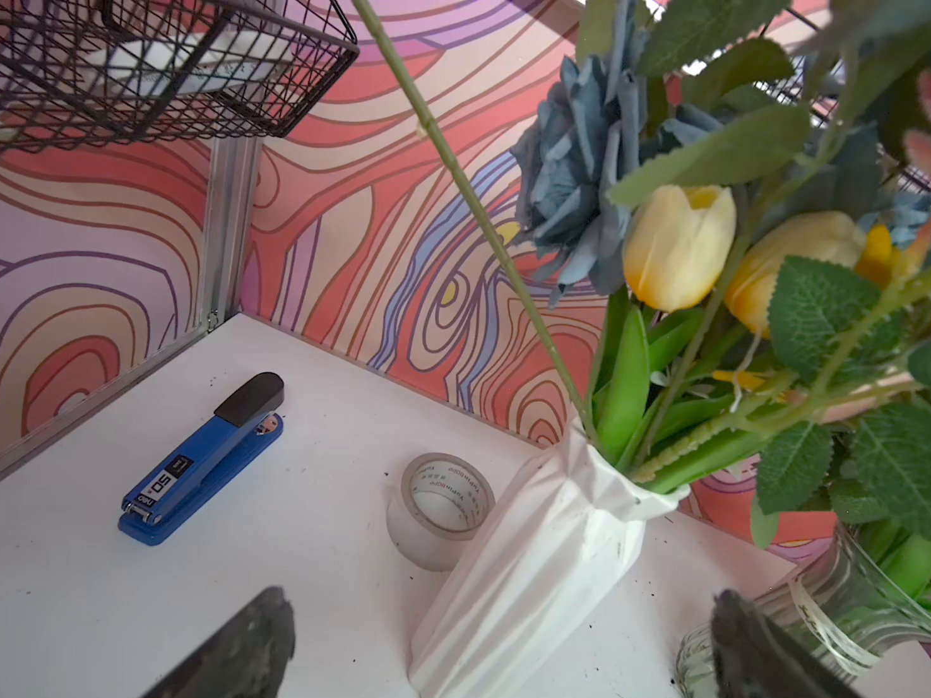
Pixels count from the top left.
If a laser pointer held at the leaf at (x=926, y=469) put its dot on the tape roll, in which direction across the image was it shining, right or left?
A. left B. right
Answer:
A. left
Wiping the photo from its right edge toward its left edge, which gets reached sooner, the white vase or the leaf?
A. the leaf B. the white vase
Answer:
A. the leaf
For the white vase and the tape roll to be equally far from the camera by moving only the white vase, should the white vase go away from the camera or toward the camera?
A. away from the camera B. toward the camera
Answer:
A. away from the camera
In the camera's view, which way, left or right, should the tape roll be pushed to move it away from the gripper?
A. left B. right
Answer:
A. left
